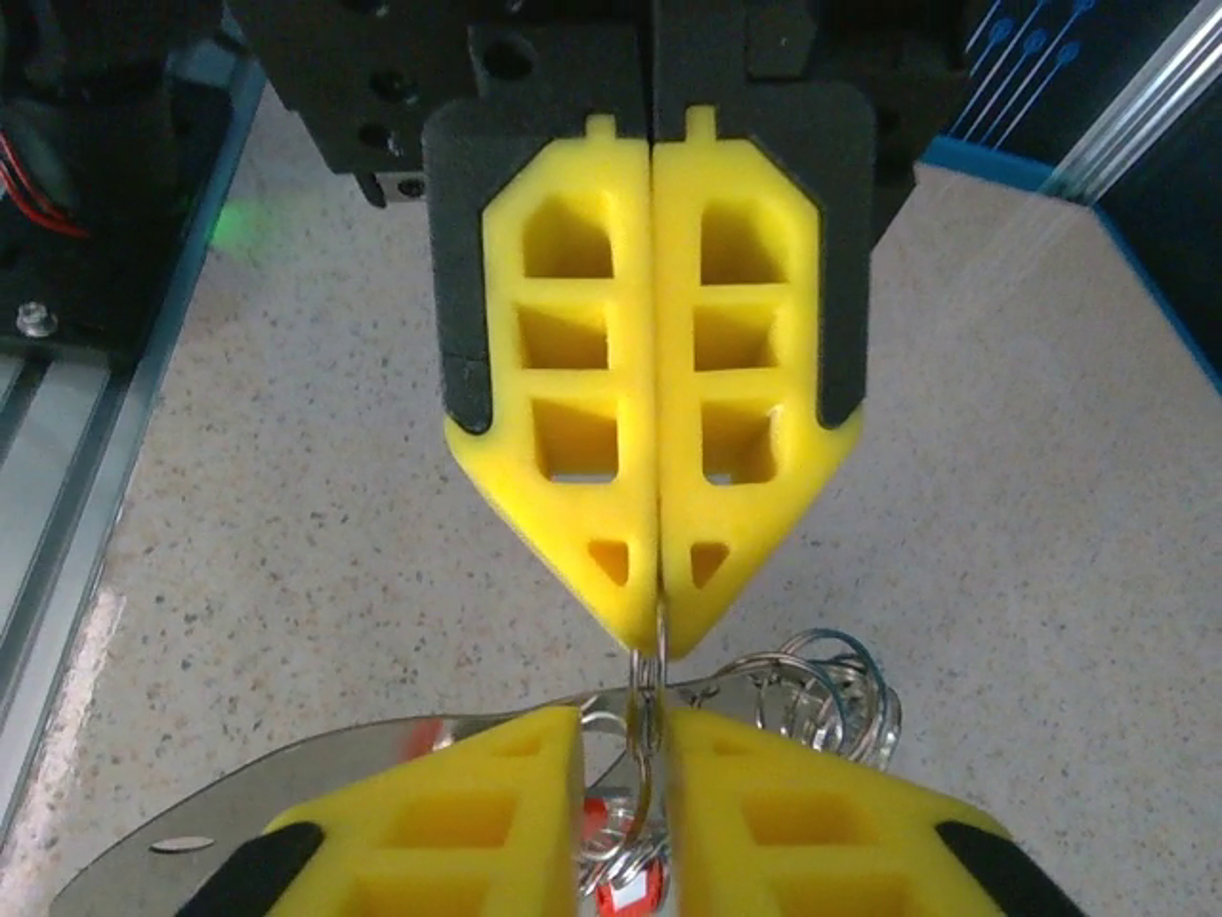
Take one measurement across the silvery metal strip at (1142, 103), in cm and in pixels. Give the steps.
Actual size ≈ 5.2 cm
Endpoints: (1125, 89), (1169, 126)
Apparent size = √((1169 − 1125)² + (126 − 89)²) = 57 px
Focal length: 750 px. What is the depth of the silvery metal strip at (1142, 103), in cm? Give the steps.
Depth = focal length × actual size ÷ apparent size = 750 × 5.2 ÷ 57 = 68.4 cm
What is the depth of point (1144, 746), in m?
0.355
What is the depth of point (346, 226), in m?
0.391
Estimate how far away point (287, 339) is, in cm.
33.8
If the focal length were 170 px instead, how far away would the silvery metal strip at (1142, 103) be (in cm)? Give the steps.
Depth = focal length × actual size ÷ apparent size = 170 × 5.2 ÷ 57 = 15.5 cm
